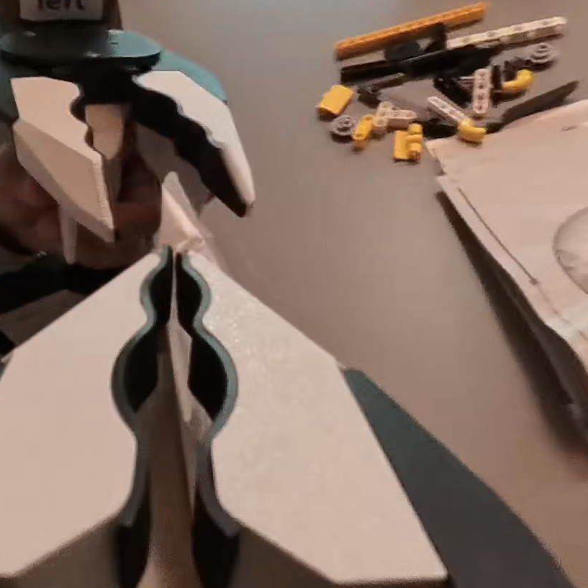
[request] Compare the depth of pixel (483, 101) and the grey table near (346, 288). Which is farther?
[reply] pixel (483, 101)
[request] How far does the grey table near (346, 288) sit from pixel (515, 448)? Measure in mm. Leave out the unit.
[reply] 113
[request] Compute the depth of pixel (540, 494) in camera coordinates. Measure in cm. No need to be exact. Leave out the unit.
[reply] 26
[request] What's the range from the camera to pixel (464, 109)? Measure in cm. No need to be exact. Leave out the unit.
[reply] 40
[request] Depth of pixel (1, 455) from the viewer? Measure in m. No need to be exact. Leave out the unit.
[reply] 0.07
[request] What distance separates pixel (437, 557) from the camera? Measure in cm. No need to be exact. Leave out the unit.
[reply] 7
